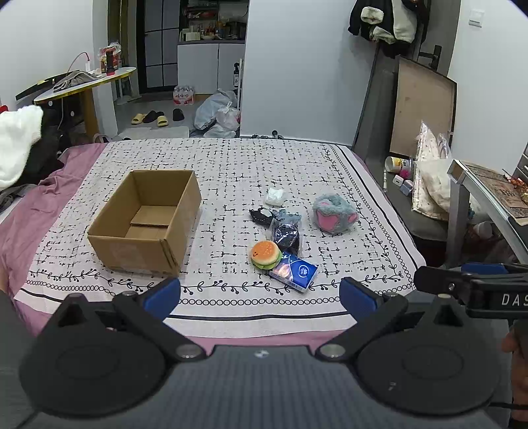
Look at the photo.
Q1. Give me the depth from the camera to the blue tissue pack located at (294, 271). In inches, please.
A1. 16.5 in

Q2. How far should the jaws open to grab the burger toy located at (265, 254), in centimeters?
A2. 5.5 cm

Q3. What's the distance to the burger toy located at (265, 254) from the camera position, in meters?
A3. 0.423 m

